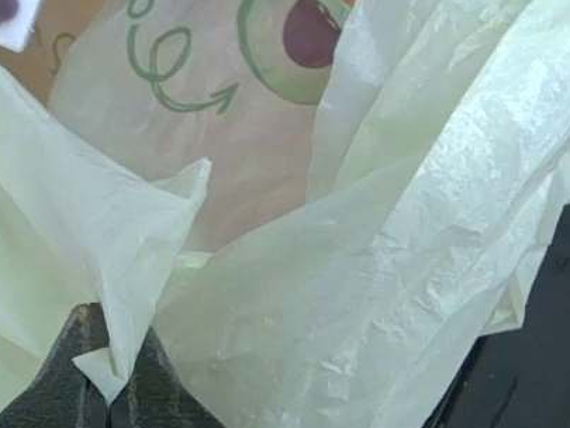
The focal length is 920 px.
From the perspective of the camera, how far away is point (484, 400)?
40.2 cm

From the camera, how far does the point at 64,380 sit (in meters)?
0.109

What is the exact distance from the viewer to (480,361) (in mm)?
407

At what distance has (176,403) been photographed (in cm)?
10.4
